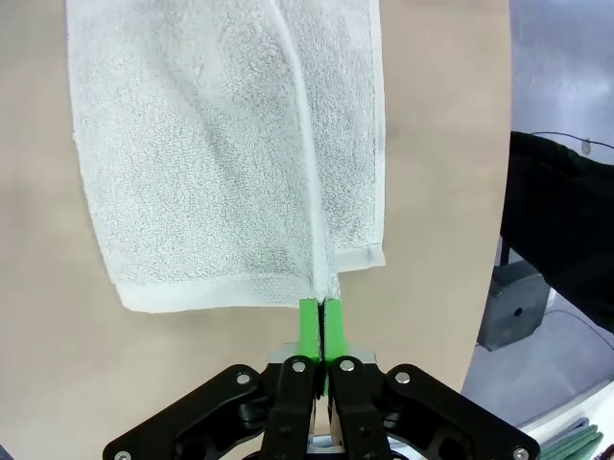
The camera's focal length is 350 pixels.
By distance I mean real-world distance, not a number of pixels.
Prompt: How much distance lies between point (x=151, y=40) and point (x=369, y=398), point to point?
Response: 0.201 m

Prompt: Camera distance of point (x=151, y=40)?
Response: 0.158 m

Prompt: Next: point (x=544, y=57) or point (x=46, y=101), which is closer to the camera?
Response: point (x=46, y=101)

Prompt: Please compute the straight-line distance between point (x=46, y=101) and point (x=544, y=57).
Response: 1.575 m

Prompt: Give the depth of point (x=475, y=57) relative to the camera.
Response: 0.191 m

